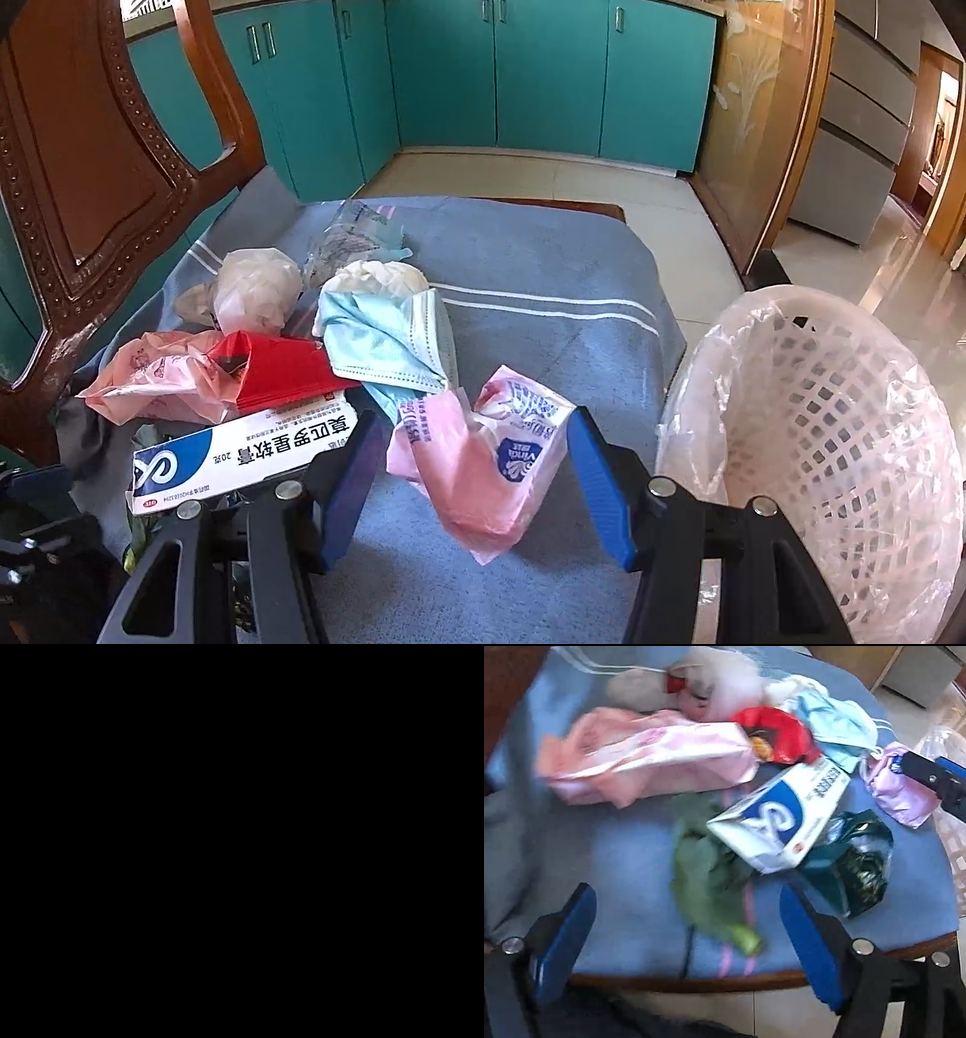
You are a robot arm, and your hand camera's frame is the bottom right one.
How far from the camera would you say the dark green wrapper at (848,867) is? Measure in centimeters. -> 14.6 cm
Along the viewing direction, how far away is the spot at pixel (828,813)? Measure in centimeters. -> 17.2 cm
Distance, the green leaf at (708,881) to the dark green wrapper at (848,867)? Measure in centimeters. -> 7.4 cm
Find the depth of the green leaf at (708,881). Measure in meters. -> 0.155 m
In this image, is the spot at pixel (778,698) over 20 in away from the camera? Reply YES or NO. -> NO
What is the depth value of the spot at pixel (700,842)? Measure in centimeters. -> 15.9 cm
